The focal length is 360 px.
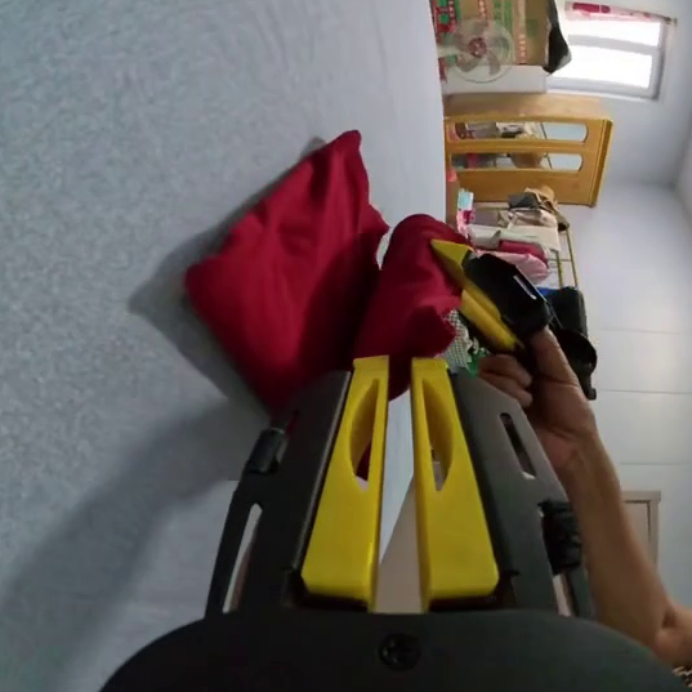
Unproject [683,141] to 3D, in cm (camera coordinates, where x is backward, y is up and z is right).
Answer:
(-240.2, 229.4, 345.0)

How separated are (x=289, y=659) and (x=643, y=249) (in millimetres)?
3978

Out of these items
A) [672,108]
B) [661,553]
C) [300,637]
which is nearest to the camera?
[300,637]

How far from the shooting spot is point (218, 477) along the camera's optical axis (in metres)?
0.113

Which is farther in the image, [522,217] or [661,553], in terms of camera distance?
[522,217]

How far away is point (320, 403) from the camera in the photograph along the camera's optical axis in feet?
0.326

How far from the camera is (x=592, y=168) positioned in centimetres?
267.0

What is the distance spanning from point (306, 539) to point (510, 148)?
12.603ft

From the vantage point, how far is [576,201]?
3.099 m

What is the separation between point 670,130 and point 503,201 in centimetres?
209.4

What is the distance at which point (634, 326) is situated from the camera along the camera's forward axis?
2374 mm

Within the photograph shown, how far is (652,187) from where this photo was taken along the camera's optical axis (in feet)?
9.662

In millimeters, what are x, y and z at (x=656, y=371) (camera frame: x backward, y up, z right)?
(-2150, -166, 2394)

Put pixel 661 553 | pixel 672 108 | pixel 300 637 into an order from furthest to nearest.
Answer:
pixel 672 108, pixel 661 553, pixel 300 637

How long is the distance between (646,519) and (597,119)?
10.241 ft

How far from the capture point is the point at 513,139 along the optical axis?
2.933 metres

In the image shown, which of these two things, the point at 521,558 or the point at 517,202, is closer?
the point at 521,558

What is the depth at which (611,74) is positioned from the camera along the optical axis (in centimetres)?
230.9

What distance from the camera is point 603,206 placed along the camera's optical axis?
3.020 meters

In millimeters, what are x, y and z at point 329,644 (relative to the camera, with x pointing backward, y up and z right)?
(-44, -45, -4)

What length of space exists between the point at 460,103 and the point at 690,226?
2709 mm

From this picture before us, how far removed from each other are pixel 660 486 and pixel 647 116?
11.511ft

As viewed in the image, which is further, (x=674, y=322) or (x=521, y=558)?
(x=674, y=322)
